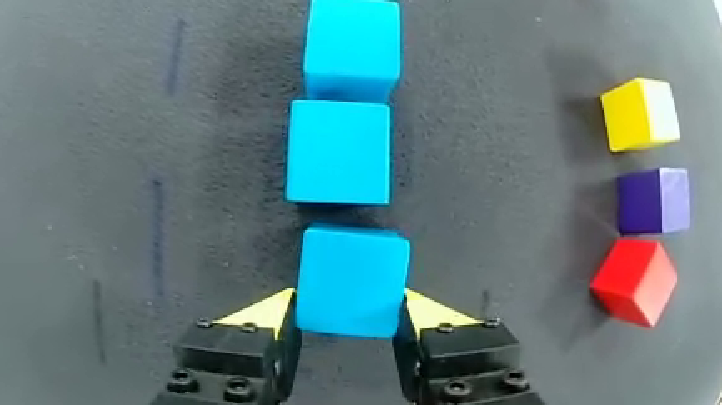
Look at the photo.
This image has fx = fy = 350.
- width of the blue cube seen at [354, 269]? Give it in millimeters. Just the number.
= 29
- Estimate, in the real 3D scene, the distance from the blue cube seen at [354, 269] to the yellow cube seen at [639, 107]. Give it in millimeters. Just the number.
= 146
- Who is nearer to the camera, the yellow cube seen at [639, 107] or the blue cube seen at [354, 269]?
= blue cube
